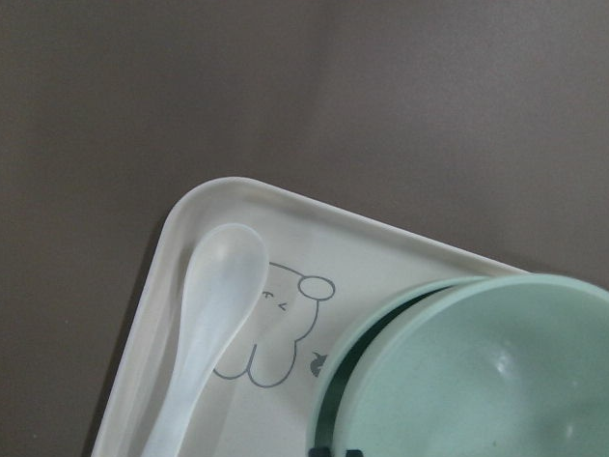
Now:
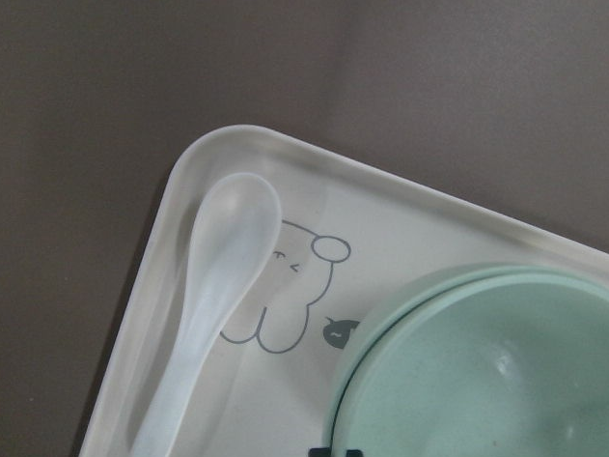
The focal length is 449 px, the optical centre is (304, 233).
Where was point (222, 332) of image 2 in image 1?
[215, 369]
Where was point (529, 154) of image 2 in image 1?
[498, 195]
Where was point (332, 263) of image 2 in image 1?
[318, 301]
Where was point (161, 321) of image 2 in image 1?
[158, 360]
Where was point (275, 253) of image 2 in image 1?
[264, 293]
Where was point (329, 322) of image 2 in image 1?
[316, 356]
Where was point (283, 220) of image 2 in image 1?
[270, 263]
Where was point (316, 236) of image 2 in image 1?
[302, 276]
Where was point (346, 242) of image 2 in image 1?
[331, 282]
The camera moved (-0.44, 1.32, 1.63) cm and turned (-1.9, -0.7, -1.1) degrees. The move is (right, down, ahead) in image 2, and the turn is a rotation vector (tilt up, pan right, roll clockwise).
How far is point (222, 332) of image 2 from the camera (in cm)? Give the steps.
Same point in image 1: (215, 369)
Lens distortion: small
Corrected for the turn = (215, 369) rotated by (1.9, 0.7, 1.1) degrees = (219, 351)
Disparity in y = 351 − 332 = 19 px
Pixels from centre = 351 − 233 = 118 px
Depth = (focal length × move down − pixels from centre × move ahead) ÷ disparity = (449 × 1.32 − 118 × 1.63) ÷ 19 = (592.68 − 192.34) ÷ 19 = 400.34 ÷ 19 = 21.1 cm
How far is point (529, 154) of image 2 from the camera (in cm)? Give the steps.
Same point in image 1: (498, 195)
Lens distortion: small
Corrected for the turn = (498, 195) rotated by (1.9, 0.7, 1.1) degrees = (506, 184)
Disparity in y = 184 − 154 = 30 px
Pixels from centre = 184 − 233 = -49 px
Depth = (focal length × move down − pixels from centre × move ahead) ÷ disparity = (449 × 1.32 − (-49) × 1.63) ÷ 30 = (592.68 − (-79.87)) ÷ 30 = 672.55 ÷ 30 = 22.4 cm
